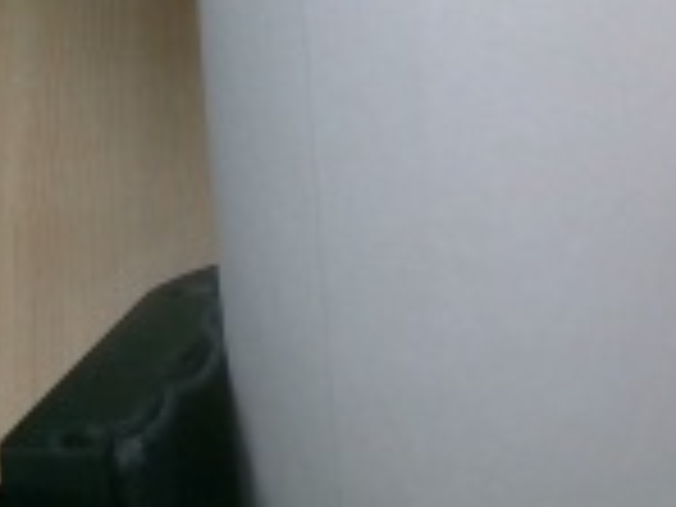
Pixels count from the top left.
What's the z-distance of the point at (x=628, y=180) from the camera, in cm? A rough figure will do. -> 6
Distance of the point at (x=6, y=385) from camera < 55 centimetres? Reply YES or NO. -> YES.
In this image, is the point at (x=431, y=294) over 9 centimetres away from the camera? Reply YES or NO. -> NO.
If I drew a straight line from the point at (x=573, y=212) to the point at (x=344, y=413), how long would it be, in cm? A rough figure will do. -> 2
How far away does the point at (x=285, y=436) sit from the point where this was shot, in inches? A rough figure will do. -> 3
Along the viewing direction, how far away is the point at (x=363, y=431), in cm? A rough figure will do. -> 7
